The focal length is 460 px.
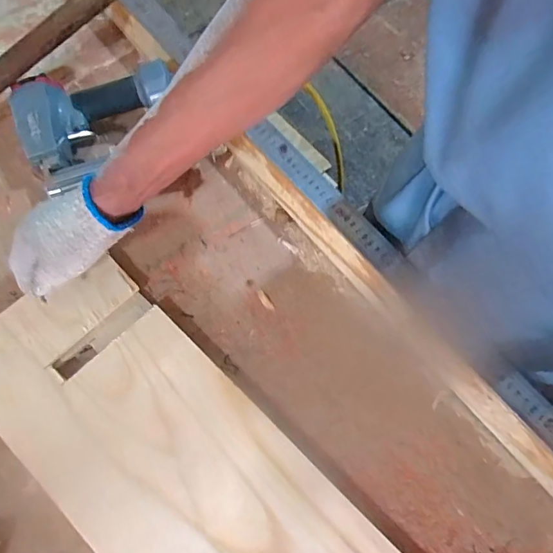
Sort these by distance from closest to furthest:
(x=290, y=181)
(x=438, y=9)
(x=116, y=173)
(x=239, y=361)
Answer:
(x=438, y=9) → (x=116, y=173) → (x=239, y=361) → (x=290, y=181)

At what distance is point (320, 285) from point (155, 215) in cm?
21.7

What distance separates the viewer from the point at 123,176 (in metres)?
0.386

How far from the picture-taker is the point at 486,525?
45.0 centimetres

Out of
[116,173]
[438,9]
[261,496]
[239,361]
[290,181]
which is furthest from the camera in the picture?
[290,181]

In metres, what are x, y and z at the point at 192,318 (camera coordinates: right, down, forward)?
(-0.093, 0.047, 0.491)

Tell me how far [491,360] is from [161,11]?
23.55 inches

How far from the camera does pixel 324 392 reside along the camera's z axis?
0.499 metres

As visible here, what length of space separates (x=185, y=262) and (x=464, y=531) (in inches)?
15.89

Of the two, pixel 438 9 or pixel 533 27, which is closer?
pixel 533 27

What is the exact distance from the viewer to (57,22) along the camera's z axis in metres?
0.544

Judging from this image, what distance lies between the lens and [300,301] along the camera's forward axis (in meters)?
0.511

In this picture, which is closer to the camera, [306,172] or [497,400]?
[497,400]

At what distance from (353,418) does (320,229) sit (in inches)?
8.36

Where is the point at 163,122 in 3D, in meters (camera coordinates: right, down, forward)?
(-0.093, -0.123, 0.377)

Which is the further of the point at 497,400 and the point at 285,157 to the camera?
the point at 285,157

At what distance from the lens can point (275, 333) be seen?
0.500m

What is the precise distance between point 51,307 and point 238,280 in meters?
0.201

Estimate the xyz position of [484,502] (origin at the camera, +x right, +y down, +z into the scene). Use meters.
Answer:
(0.208, 0.229, 0.459)

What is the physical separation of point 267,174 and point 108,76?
290mm

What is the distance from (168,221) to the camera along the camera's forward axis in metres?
0.555

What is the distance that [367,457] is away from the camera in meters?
0.479

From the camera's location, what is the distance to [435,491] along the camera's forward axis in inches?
18.07
